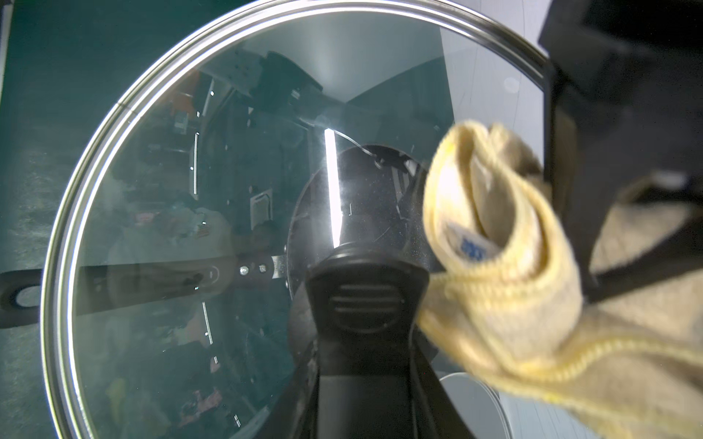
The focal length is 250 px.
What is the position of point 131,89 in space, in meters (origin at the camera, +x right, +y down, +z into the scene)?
(-0.108, -0.057, 0.119)

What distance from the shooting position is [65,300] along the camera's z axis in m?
0.116

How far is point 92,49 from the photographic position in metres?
0.289

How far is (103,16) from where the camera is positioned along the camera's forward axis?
0.300 metres

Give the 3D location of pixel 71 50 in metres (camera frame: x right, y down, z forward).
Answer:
(-0.322, -0.176, 0.278)

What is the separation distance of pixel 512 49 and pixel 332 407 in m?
0.157

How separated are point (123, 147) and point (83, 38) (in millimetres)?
304

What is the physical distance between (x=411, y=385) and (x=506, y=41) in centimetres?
14.3

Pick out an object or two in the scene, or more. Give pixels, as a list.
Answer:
- handle [176, 281]

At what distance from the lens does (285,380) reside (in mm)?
203

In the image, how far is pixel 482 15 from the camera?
0.115 m

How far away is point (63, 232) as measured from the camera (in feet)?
0.377

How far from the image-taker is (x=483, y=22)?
0.116 meters

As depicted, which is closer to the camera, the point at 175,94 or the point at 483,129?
the point at 483,129

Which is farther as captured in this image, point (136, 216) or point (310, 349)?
point (136, 216)

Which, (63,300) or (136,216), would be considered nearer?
(63,300)

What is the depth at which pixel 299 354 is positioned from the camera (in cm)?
9.1

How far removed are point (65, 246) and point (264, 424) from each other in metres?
0.131
